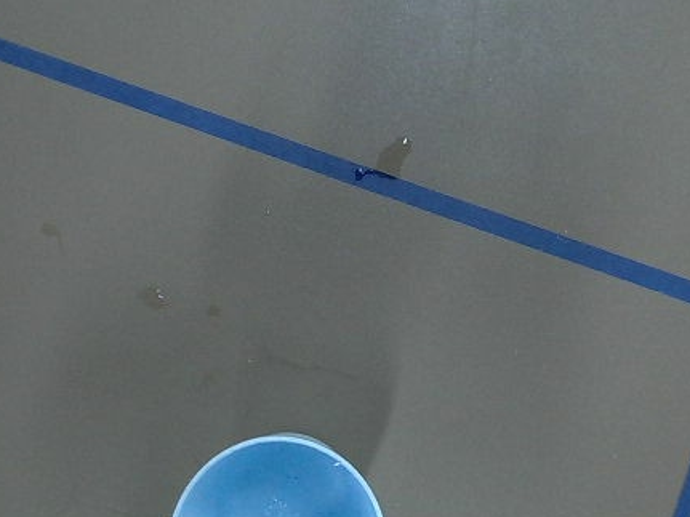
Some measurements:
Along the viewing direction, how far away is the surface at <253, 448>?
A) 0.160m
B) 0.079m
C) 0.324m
C
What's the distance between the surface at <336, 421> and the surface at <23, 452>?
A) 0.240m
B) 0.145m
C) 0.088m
B
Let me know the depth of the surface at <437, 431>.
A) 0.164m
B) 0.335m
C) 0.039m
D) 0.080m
B
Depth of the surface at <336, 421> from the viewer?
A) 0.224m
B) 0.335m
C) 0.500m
B
